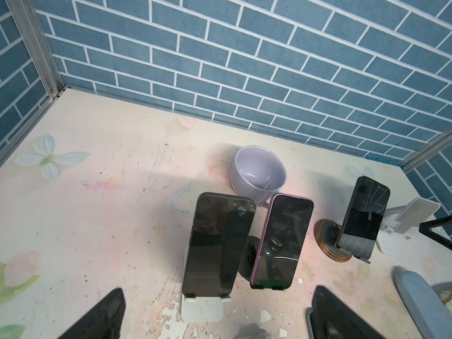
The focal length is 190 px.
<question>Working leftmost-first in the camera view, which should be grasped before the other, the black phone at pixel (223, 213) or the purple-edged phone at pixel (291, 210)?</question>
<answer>The black phone</answer>
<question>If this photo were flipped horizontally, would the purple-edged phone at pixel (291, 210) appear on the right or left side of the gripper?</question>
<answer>Left</answer>
